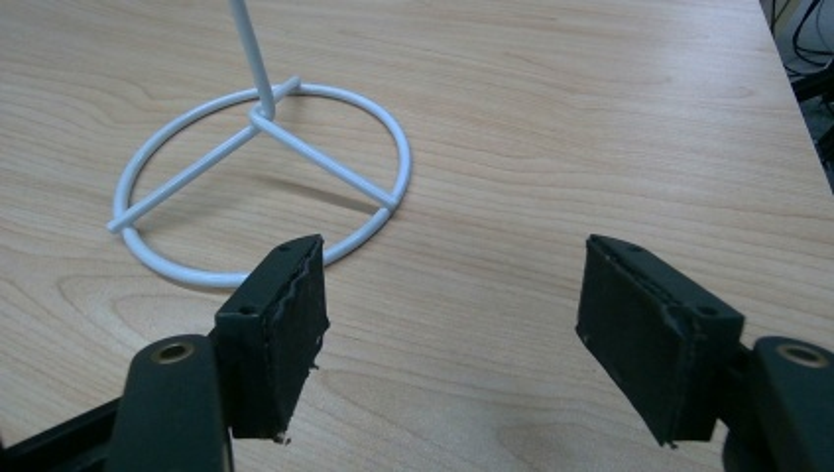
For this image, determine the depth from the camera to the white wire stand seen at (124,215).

about 17.5 centimetres

